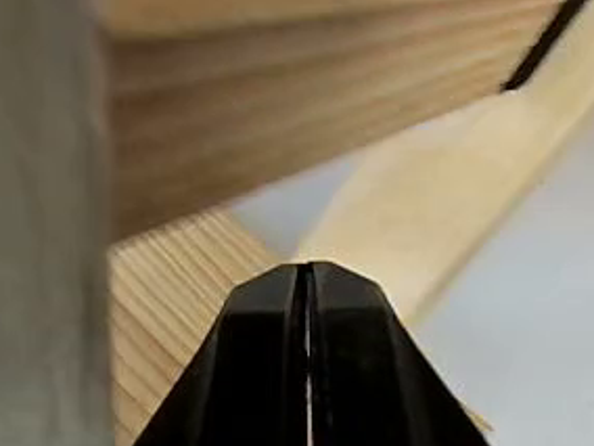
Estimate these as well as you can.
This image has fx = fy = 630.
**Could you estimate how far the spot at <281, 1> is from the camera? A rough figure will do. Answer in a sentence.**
The spot at <281, 1> is at a depth of 0.08 meters.

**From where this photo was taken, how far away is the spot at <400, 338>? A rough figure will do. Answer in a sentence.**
The depth at the spot at <400, 338> is 0.08 meters.

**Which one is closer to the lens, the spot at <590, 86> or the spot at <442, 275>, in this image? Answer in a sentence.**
Of the spot at <590, 86> and the spot at <442, 275>, the lower depth value goes to the spot at <590, 86>.

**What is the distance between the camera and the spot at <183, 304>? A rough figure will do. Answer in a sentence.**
The depth of the spot at <183, 304> is 0.21 meters.

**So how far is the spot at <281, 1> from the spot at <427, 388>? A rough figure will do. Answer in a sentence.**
The estimated distance from the spot at <427, 388> to the spot at <281, 1> is 0.05 meters.

